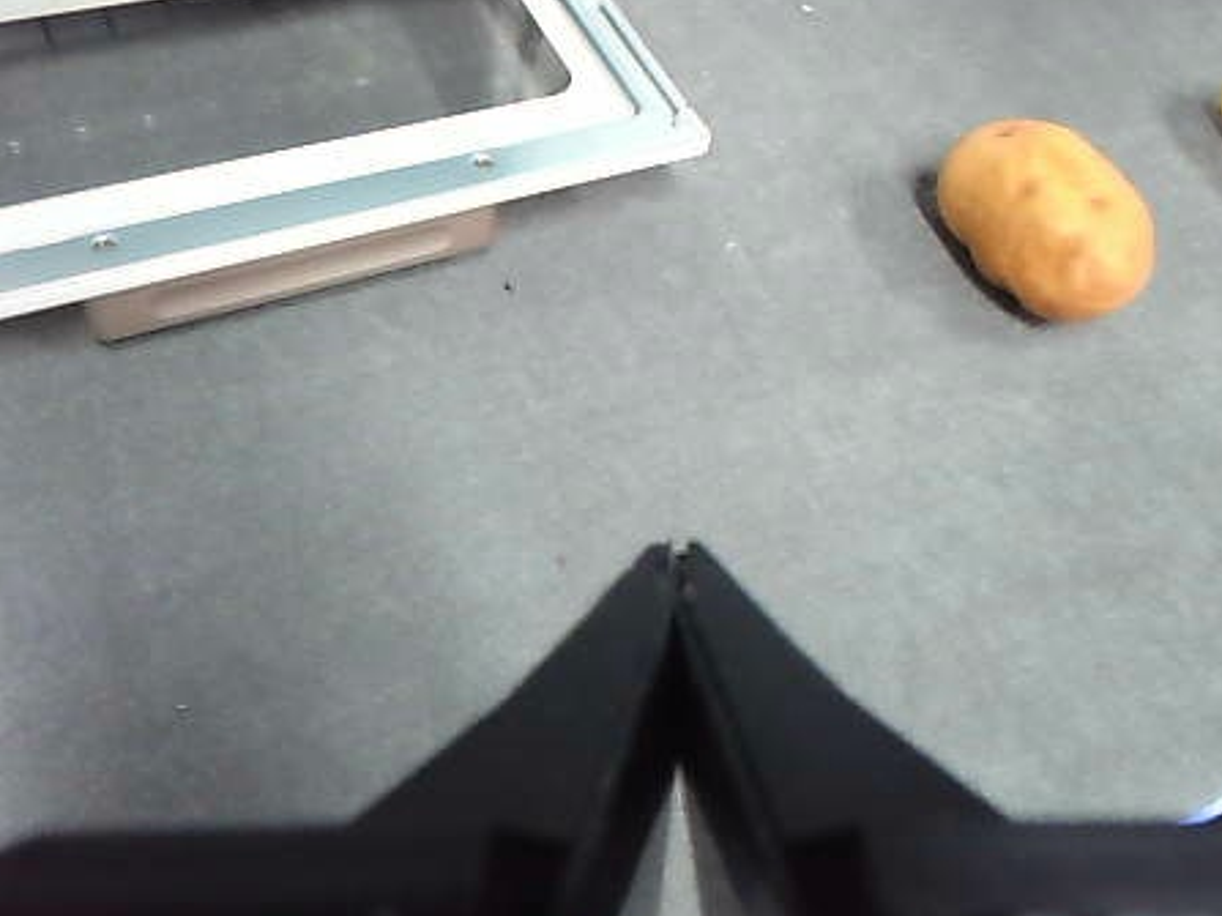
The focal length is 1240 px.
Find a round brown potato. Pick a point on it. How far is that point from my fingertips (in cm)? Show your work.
Where the fingertips would meet: pixel (683, 633), depth ≈ 12.3 cm
Round brown potato: pixel (1051, 222), depth ≈ 45.5 cm
Ahead = object depth - fingertip depth = 45.5 - 12.3 = 33.2 cm
Right of the fingertips ≈ 13.7 cm
Down from the fingertips ≈ -7.1 cm
Distance = sqrt(ahead^2 + right^2 + down^2) = sqrt(33.2^2 + 13.7^2 + (-7.1)^2) = 36.6 cm
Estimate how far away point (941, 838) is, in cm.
5.6
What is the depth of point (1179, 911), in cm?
5.2
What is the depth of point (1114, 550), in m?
0.436
